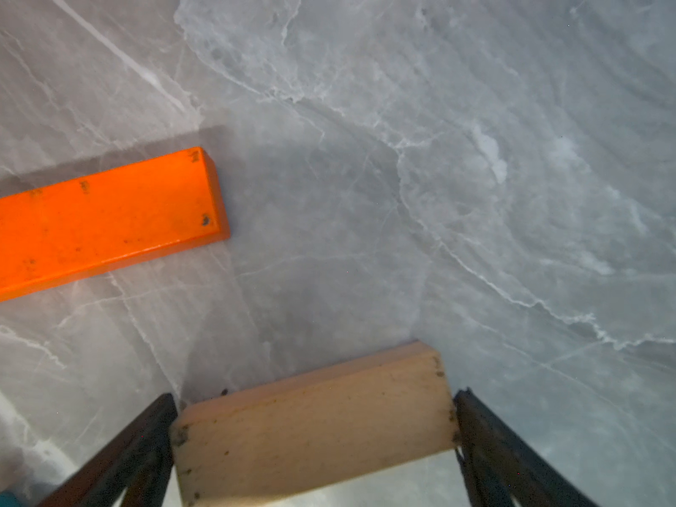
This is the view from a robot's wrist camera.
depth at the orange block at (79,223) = 8.9 centimetres
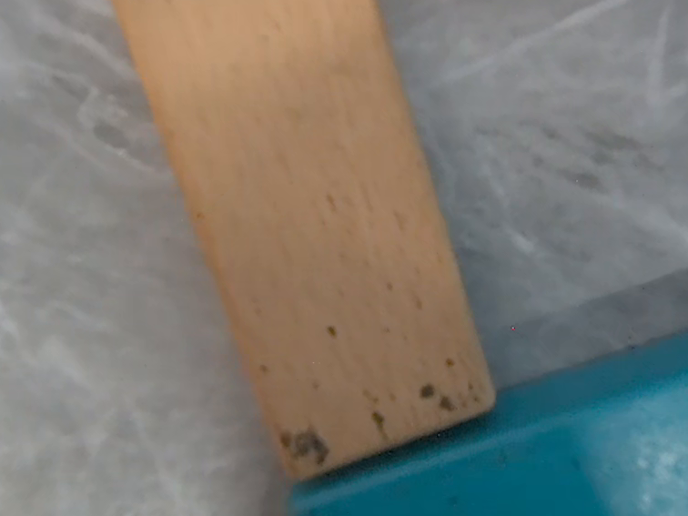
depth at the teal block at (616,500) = 7.7 centimetres
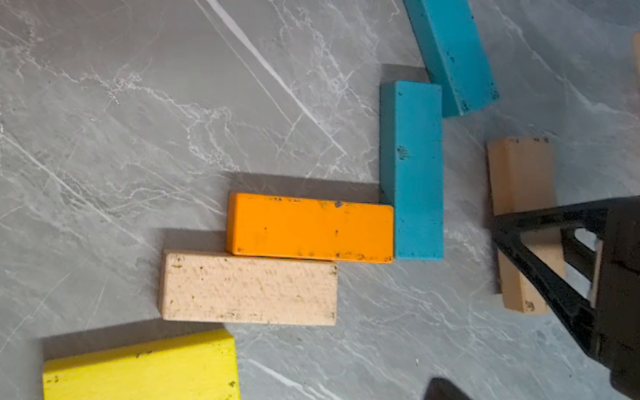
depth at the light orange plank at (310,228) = 25.4 centimetres
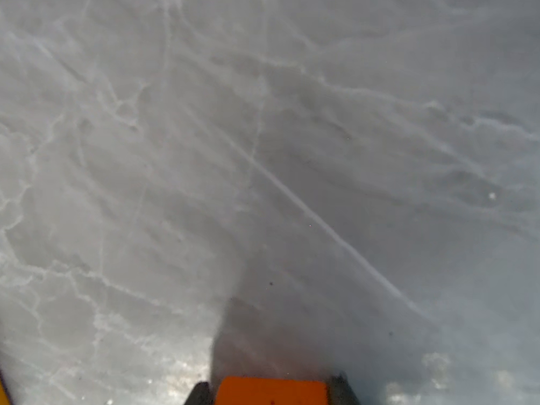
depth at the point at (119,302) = 10.4 centimetres
